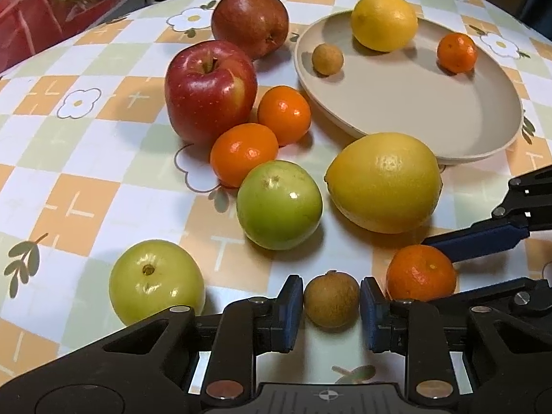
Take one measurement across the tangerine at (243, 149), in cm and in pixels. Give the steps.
True size ≈ 4.1 cm
Edges: (215, 172), (270, 129)
Apparent size = √((270 − 215)² + (172 − 129)²) = 70 px
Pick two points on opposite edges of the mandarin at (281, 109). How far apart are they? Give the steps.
True size ≈ 3.8 cm
Edges: (265, 92), (304, 134)
Apparent size = √((304 − 265)² + (134 − 92)²) = 57 px
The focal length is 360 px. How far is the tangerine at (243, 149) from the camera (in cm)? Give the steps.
Distance from the camera = focal length × true size / apparent size = 360 × 4.1 / 70 = 21.1 cm
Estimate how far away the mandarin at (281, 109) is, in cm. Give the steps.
Distance from the camera = focal length × true size / apparent size = 360 × 3.8 / 57 = 24.0 cm
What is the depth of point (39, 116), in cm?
22.5
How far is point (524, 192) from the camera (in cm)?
18.3
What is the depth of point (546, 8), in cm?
72.6
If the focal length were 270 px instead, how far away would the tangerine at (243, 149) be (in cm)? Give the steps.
Distance from the camera = focal length × true size / apparent size = 270 × 4.1 / 70 = 15.8 cm
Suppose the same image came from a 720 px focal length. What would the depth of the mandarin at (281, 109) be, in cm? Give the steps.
Distance from the camera = focal length × true size / apparent size = 720 × 3.8 / 57 = 48.0 cm
